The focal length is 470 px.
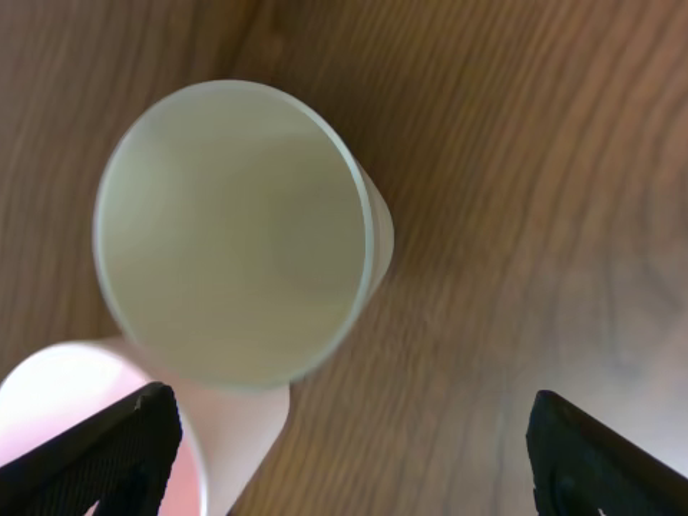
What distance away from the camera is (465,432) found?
178mm

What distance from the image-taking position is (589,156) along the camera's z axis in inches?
6.38

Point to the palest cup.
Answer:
[234, 228]

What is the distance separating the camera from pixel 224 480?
0.429ft

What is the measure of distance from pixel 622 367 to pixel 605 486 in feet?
0.372

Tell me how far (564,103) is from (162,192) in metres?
0.139

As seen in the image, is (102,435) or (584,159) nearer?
(102,435)

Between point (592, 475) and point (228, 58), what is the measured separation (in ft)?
0.652

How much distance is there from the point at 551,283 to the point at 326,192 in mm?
91

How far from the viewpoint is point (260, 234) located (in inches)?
7.27

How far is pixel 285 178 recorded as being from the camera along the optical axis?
186 mm

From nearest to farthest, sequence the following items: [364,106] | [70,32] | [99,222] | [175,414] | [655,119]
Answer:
1. [175,414]
2. [99,222]
3. [655,119]
4. [364,106]
5. [70,32]

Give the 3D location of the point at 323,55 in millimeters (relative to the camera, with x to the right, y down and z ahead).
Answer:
(-9, -83, 189)

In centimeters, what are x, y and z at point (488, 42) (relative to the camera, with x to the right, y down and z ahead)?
(5.4, -8.0, 17.2)

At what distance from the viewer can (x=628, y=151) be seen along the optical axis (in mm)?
159

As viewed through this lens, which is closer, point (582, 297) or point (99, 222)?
point (99, 222)

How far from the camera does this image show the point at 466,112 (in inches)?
6.85

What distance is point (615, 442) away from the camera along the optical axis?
71 mm
